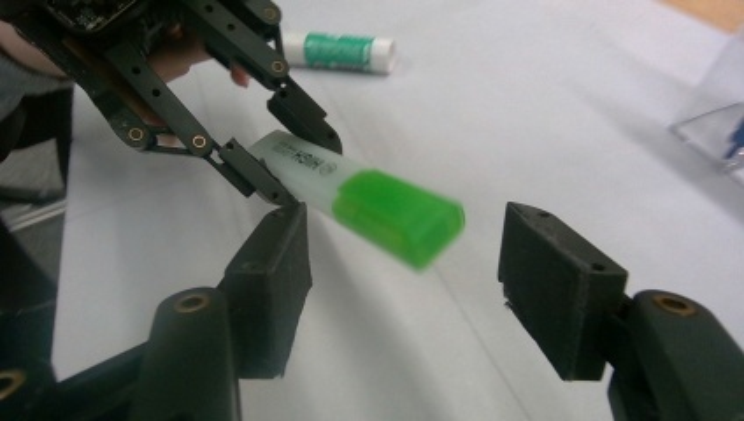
Say the depth of the green-and-white glue stick at (409, 220). Measure in centimetres. No need to be exact. Number only. Answer: 12
